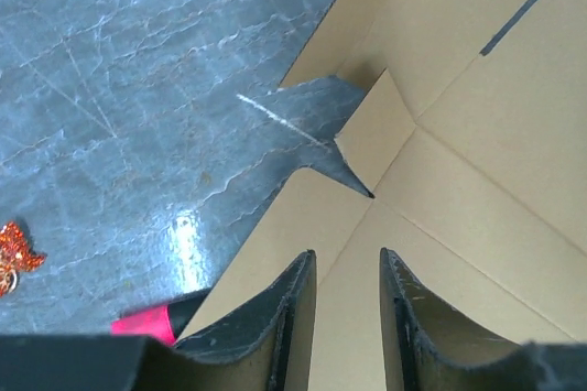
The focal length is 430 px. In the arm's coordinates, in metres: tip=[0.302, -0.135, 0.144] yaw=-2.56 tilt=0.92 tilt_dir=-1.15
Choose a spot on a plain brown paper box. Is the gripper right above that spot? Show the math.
Plain brown paper box: pixel (528, 167)
Where the gripper would land: (309, 241)
Error right in the image ≈ 0.155 m
Error up in the image ≈ 0.050 m
Image right, in the arm's axes = (cos(yaw), sin(yaw)) = (cos(-2.56), sin(-2.56)) = (-0.836, -0.549)
Image up, in the arm's axes = (-sin(yaw), cos(yaw)) = (0.549, -0.836)
Move = error right × image right + error up × image up = 0.155 × (-0.836, -0.549) + 0.050 × (0.549, -0.836) = (-0.102, -0.127) m
Goal = tip + move = (0.302, -0.135) + (-0.102, -0.127) = (0.200, -0.262) m
Distance to move = √((-0.102)² + (-0.127)²) = 0.163 m
Lined up (within 0.02 m)? 0.163 ≥ 0.02, so no
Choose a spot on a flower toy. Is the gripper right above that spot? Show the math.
Flower toy: pixel (13, 258)
Where the gripper would land: (309, 241)
Error right in the image ≈ -0.166 m
Error up in the image ≈ -0.006 m
Image right, in the arm's axes = (cos(yaw), sin(yaw)) = (cos(-2.56), sin(-2.56)) = (-0.836, -0.549)
Image up, in the arm's axes = (-sin(yaw), cos(yaw)) = (0.549, -0.836)
Move = error right × image right + error up × image up = -0.166 × (-0.836, -0.549) + (-0.006) × (0.549, -0.836) = (0.135, 0.096) m
Goal = tip + move = (0.302, -0.135) + (0.135, 0.096) = (0.437, -0.039) m
Distance to move = √(0.135² + 0.096²) = 0.166 m
Lined up (within 0.02 m)? 0.166 ≥ 0.02, so no
